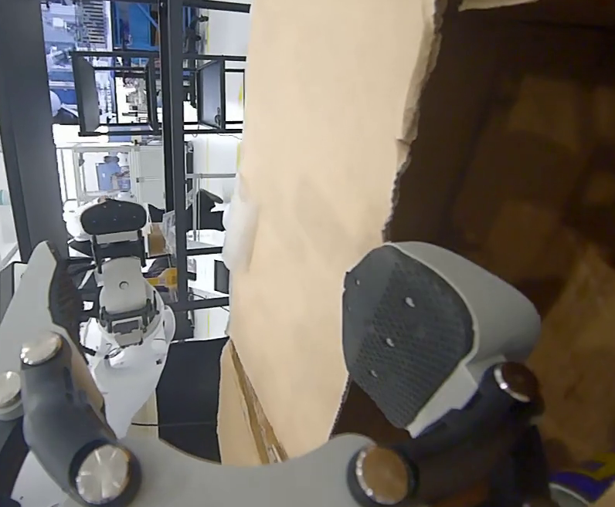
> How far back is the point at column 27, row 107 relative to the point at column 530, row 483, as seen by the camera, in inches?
24.8
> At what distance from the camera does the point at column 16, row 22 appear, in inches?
25.4
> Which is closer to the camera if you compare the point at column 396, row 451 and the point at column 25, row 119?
point at column 396, row 451
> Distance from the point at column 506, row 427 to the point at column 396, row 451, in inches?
0.9
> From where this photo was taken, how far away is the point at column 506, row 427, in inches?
3.0
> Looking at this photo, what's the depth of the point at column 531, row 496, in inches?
3.2
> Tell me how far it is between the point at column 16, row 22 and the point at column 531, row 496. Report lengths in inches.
39.3
